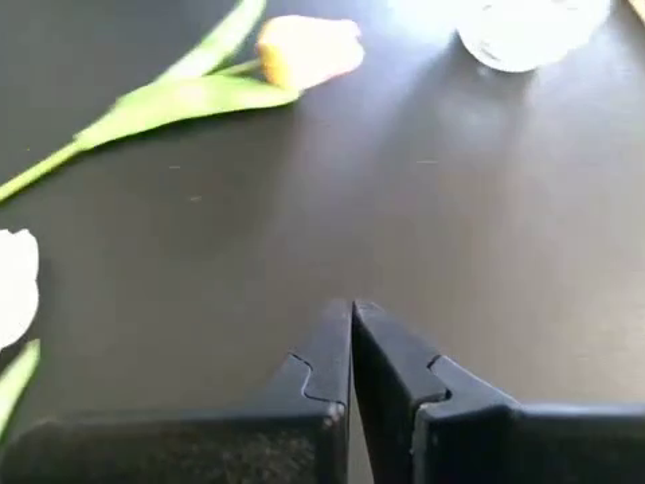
Q1. What distance is the pink tulip near (x=308, y=50) from the camera at?
[A] 29 cm
[B] 21 cm
A1. [B] 21 cm

Q2. Is distance camera to the spot at pixel (x=527, y=316) smaller than 30 cm?
[A] Yes
[B] No
A2. [A] Yes

Q3. Measure how far the pink tulip near (x=308, y=50) and the spot at pixel (x=321, y=92) are from each other.
[A] 2 cm
[B] 3 cm
[C] 5 cm
A3. [B] 3 cm

Q4. Say the depth of the spot at pixel (x=321, y=92).
[A] 48 cm
[B] 24 cm
A4. [B] 24 cm

Q5. When you look at this photo, can you tell me which of the two, the spot at pixel (x=503, y=89) or the spot at pixel (x=524, y=369), is positioned farther away from the camera that took it?
[A] the spot at pixel (x=503, y=89)
[B] the spot at pixel (x=524, y=369)
A5. [A] the spot at pixel (x=503, y=89)

Q6. How far does the spot at pixel (x=438, y=209) lie from the point of view of this shot?
[A] 37 cm
[B] 22 cm
[C] 8 cm
[D] 14 cm
A6. [B] 22 cm

